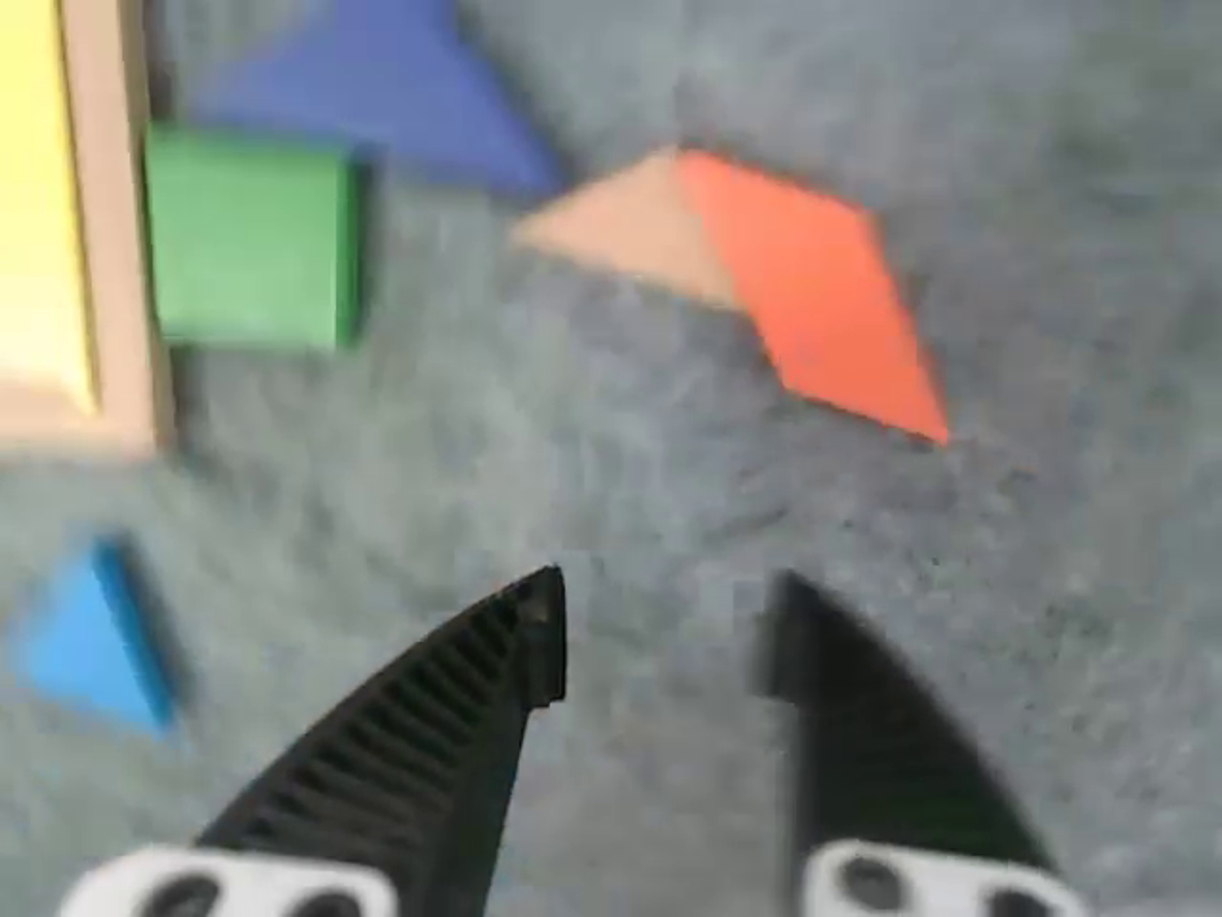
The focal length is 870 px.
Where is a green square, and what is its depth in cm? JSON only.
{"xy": [251, 237], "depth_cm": 15.7}
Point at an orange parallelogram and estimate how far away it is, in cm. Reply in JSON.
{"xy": [820, 291], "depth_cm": 16.4}
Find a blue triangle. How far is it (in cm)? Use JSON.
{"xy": [94, 637], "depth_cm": 17.9}
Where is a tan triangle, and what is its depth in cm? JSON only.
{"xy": [629, 228], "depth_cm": 16.0}
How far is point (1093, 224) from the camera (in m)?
0.170
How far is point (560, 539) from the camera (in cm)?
18.4
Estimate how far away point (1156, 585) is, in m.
0.191
